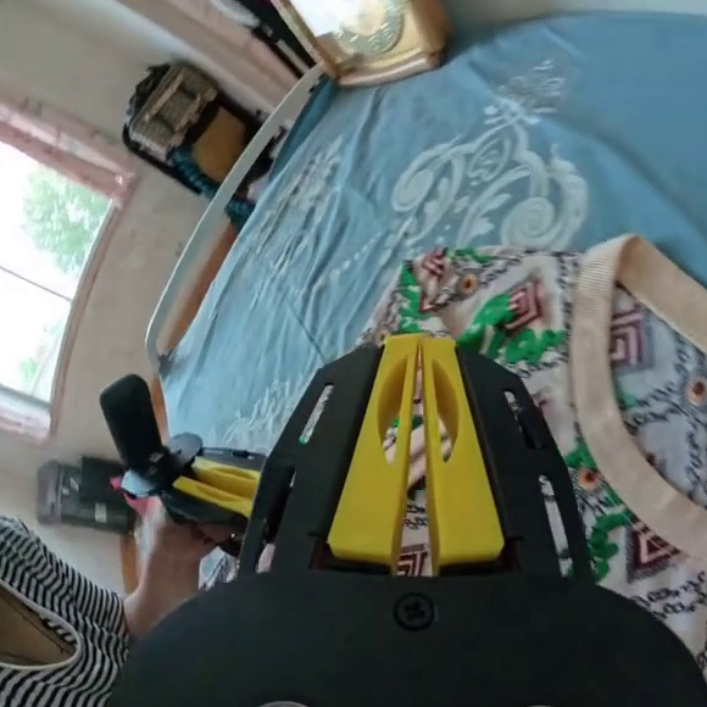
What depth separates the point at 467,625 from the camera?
0.135 ft

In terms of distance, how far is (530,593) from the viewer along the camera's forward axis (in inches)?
1.70

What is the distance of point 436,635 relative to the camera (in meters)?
0.041

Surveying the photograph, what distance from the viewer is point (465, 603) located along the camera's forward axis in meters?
0.044

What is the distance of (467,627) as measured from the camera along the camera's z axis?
0.041 m

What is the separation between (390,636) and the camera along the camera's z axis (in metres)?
0.042
